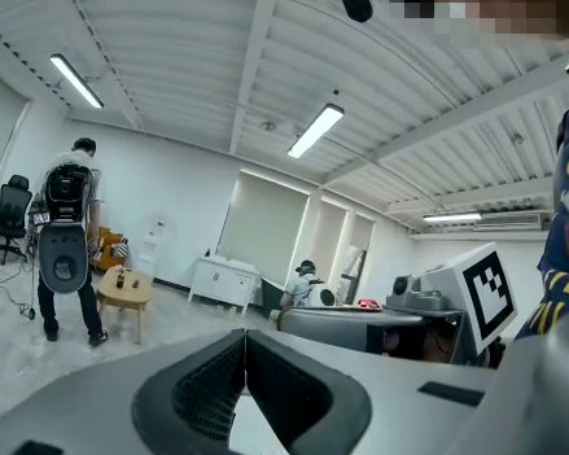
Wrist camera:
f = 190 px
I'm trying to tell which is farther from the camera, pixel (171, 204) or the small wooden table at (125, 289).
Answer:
pixel (171, 204)
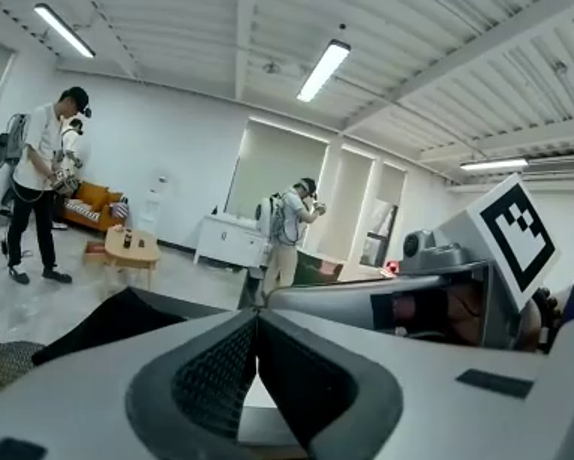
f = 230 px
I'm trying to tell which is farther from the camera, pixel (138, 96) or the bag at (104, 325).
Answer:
pixel (138, 96)
